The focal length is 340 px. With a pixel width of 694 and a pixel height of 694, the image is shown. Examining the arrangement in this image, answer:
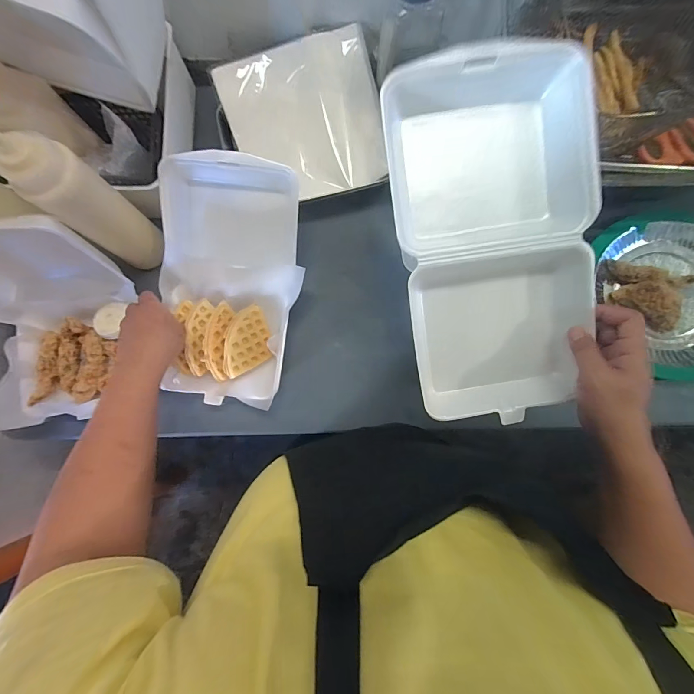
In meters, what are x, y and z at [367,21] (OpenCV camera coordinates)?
(0.031, -0.490, 0.520)

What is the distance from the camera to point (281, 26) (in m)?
0.512

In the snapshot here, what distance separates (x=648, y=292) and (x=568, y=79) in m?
0.320

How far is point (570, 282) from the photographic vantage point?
354mm

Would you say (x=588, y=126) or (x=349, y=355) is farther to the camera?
(x=349, y=355)

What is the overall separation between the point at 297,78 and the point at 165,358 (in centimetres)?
46.3

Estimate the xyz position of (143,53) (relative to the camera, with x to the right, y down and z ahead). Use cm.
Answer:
(-24.1, -34.7, 40.7)

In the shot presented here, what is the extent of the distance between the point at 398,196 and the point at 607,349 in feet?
0.847

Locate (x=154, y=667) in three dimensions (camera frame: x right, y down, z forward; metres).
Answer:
(-0.091, 0.151, 0.162)

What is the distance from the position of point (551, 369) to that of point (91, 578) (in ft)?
1.475

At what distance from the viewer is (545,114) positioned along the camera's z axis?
0.344 metres

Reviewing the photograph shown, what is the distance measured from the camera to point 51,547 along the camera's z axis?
0.875 feet

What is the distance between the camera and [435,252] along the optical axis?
0.339 meters

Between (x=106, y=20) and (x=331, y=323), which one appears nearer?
(x=106, y=20)

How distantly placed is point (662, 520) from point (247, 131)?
2.309 feet

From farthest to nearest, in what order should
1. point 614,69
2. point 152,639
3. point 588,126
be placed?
point 614,69 → point 588,126 → point 152,639

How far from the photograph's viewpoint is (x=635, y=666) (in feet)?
0.563

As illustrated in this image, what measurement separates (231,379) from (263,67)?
1.566 ft

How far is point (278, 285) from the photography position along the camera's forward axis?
1.675ft

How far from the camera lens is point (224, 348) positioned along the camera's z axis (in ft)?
1.625

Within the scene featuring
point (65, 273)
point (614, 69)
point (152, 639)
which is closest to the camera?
point (152, 639)

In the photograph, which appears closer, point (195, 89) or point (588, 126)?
point (588, 126)

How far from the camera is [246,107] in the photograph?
0.541 metres
